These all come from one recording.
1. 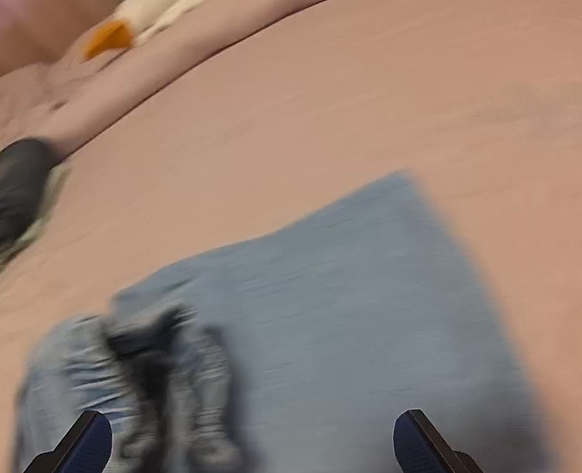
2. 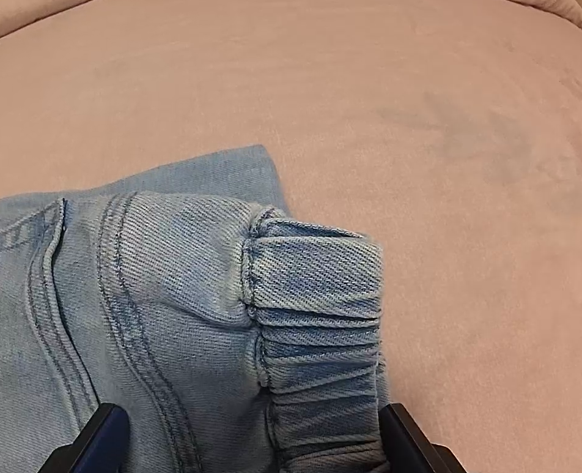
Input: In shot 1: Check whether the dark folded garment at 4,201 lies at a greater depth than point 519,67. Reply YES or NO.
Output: YES
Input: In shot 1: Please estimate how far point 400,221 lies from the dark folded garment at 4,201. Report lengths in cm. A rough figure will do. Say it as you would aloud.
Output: fifty-six centimetres
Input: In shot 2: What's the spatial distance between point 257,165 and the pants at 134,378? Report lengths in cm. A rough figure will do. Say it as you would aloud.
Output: twelve centimetres
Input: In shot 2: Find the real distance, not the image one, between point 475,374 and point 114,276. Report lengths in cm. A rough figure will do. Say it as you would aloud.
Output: fourteen centimetres
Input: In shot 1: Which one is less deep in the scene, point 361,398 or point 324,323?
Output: point 361,398
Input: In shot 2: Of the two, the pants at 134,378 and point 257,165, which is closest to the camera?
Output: the pants at 134,378
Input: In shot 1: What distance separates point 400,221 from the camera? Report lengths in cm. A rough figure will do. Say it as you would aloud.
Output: twenty-two centimetres
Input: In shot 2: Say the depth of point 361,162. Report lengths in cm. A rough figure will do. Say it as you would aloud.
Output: twenty centimetres
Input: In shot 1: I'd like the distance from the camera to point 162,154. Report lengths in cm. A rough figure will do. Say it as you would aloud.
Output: forty-three centimetres
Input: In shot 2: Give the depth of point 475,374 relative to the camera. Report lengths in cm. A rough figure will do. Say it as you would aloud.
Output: fourteen centimetres
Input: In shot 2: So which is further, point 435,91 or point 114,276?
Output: point 435,91
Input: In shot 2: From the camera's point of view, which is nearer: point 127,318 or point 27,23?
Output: point 127,318
